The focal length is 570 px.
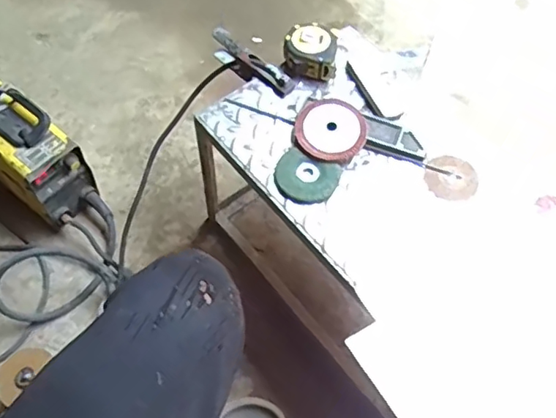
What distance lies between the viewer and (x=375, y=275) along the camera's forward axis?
70.6 centimetres

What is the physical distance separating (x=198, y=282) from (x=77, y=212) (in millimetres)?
647

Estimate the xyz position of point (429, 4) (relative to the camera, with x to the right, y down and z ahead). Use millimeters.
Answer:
(384, -518, 1450)

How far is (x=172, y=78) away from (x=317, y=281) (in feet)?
1.779

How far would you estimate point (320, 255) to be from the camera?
720 mm

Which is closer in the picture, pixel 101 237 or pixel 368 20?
pixel 101 237

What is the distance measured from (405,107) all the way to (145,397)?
0.578 metres

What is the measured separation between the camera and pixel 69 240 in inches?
40.13

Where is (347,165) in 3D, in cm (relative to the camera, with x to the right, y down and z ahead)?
(9.4, -5.8, 77.4)

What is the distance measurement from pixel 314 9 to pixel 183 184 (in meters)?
0.558

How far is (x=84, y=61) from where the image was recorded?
128.7 cm

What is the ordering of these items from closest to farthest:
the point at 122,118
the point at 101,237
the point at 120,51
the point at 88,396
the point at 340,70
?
the point at 88,396
the point at 340,70
the point at 101,237
the point at 122,118
the point at 120,51

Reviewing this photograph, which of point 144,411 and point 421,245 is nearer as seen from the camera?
point 144,411

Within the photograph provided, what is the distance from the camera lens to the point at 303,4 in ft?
4.507

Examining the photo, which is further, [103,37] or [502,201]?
[103,37]

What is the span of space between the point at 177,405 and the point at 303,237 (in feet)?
1.133

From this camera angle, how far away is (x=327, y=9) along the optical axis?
53.34 inches

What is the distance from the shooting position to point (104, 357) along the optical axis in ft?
1.382

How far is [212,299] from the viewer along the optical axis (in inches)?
18.33

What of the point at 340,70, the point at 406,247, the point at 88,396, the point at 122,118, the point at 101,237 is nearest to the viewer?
the point at 88,396

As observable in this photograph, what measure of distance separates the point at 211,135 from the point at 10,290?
1.524 feet

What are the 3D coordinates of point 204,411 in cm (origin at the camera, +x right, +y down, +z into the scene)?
(-5.7, 15.7, 44.5)

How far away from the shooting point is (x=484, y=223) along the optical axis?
74.6 cm
